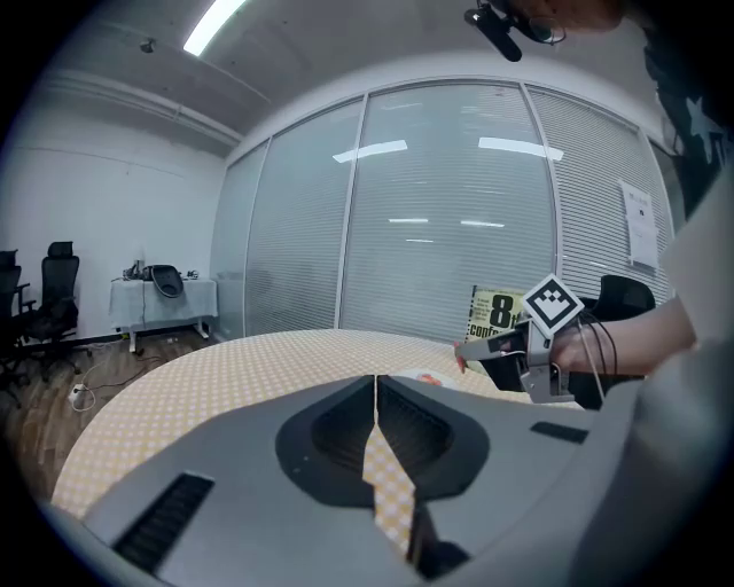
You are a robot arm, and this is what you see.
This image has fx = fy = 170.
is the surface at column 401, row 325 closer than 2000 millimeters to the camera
yes

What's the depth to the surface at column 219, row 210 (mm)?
1706 millimeters

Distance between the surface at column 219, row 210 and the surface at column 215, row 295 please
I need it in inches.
43.5 inches

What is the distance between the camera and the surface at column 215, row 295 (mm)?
1689 millimeters

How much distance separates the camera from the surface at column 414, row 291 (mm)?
834 millimeters

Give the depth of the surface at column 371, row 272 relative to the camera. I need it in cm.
92.3 centimeters

